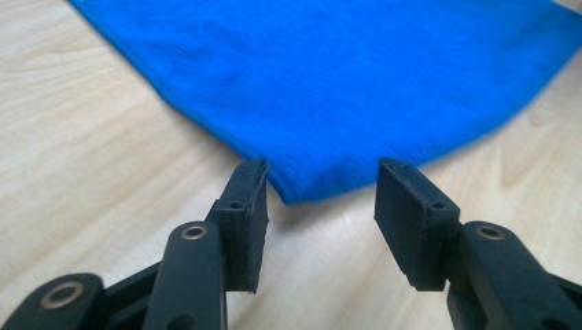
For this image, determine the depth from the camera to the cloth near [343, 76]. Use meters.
That's 0.182 m.
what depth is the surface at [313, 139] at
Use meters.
That's 0.156 m.
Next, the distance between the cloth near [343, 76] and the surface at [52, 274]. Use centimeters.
About 17.2 cm.
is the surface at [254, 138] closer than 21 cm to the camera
Yes
